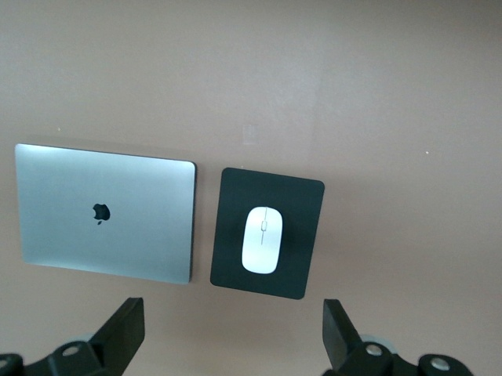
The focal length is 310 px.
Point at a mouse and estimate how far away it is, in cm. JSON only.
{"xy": [263, 222], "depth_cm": 47.5}
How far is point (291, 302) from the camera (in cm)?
52.0
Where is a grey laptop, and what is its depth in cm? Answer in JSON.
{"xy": [110, 213], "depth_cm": 50.5}
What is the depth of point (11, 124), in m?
0.499
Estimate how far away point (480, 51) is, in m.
0.418
